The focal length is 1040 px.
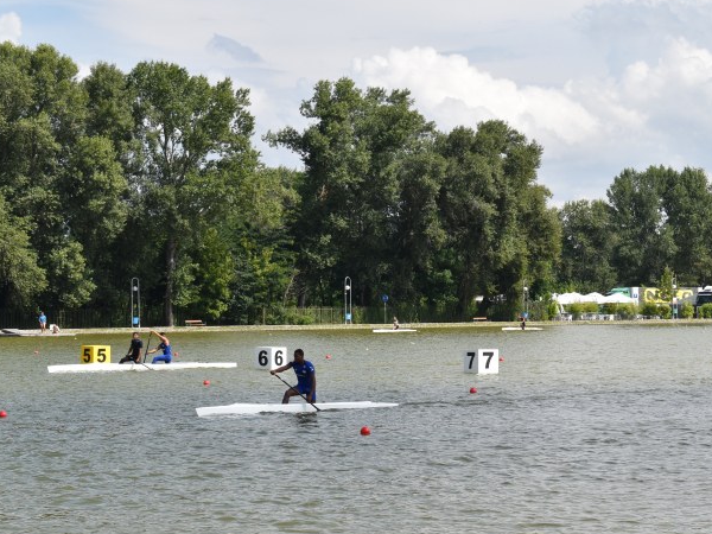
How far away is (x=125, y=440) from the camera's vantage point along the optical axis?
77.7 ft

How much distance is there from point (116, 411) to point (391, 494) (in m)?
13.4

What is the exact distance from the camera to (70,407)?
98.3ft

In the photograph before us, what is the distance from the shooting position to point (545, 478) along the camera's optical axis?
18.8m

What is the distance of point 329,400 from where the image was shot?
104ft

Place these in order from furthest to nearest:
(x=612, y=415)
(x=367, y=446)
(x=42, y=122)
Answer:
(x=42, y=122) > (x=612, y=415) > (x=367, y=446)

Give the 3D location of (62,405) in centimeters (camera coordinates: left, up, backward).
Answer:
(853, -402, -3063)

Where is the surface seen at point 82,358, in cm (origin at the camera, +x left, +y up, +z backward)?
(1130, -381, -4357)

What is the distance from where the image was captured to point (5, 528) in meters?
15.5

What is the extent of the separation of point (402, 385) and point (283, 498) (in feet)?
63.0

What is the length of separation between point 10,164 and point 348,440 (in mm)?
62345

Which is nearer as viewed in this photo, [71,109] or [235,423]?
[235,423]

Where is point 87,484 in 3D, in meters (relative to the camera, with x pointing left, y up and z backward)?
(4.77, -3.87, -18.70)

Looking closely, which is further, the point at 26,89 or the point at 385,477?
the point at 26,89

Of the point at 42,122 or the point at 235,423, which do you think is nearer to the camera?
the point at 235,423

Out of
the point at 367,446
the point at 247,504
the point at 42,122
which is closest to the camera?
the point at 247,504

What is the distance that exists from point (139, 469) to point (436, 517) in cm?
684

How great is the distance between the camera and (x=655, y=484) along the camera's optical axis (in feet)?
59.6

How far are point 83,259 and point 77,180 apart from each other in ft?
19.6

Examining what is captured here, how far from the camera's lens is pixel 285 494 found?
58.2 ft

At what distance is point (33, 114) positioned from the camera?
265ft

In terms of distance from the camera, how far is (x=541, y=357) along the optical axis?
5190 cm

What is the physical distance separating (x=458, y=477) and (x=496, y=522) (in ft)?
11.7
